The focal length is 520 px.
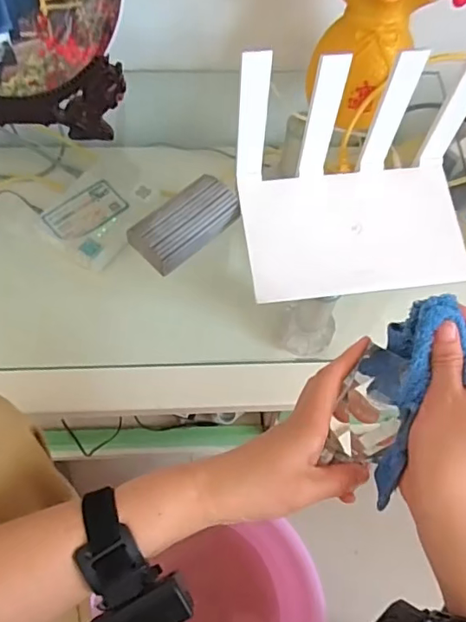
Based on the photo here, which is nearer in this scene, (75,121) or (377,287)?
(377,287)

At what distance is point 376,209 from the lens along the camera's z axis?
1.803 ft

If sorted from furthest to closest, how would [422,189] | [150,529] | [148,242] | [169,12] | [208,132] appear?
1. [208,132]
2. [169,12]
3. [422,189]
4. [148,242]
5. [150,529]

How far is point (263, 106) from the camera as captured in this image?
0.480 meters

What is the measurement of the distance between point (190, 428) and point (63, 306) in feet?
0.836

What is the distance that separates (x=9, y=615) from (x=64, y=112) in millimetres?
492

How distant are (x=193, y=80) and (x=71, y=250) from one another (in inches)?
10.85

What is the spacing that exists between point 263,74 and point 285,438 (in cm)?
30.8

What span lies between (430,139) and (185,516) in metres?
0.445

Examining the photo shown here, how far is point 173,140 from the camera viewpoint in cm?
74.4

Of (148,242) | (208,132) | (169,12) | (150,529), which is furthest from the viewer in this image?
(208,132)

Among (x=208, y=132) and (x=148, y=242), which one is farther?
(x=208, y=132)

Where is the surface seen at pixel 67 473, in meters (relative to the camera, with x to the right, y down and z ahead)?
(-0.274, 0.270, 0.844)

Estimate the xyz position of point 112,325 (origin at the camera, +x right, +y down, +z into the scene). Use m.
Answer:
(-0.157, 0.019, 0.673)

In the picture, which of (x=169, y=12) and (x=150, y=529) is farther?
(x=169, y=12)

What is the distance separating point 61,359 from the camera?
654 millimetres

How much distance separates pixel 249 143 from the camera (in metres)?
0.512

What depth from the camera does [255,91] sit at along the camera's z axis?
1.543 feet

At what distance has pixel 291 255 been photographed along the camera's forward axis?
1.739ft

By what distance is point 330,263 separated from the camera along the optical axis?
1.750 feet

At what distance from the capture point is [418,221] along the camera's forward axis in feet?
1.781

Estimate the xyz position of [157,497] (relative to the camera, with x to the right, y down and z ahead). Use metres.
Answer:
(-0.048, 0.119, 0.324)
